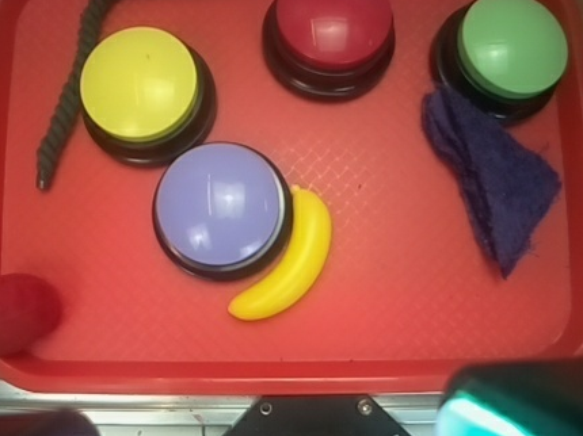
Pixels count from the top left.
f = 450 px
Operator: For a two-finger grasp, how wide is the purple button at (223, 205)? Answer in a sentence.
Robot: The physical width of the purple button at (223, 205) comes out to 8.1 cm.
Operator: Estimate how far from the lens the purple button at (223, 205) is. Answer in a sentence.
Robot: In this image, the depth of the purple button at (223, 205) is roughly 25.6 cm.
